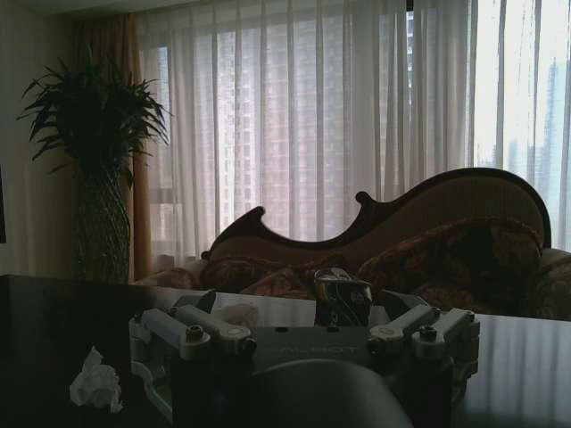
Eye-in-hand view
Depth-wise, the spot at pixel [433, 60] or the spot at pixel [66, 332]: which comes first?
The spot at pixel [66, 332] is closer.
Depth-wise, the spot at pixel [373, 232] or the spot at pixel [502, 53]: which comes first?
The spot at pixel [373, 232] is closer.
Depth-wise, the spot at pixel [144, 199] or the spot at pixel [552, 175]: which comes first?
The spot at pixel [552, 175] is closer.
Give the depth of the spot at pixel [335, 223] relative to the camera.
Around 2.3 m.
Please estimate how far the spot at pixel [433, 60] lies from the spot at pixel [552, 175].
roughly 1.0 m
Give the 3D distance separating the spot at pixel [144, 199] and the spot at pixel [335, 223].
Around 1.5 m.
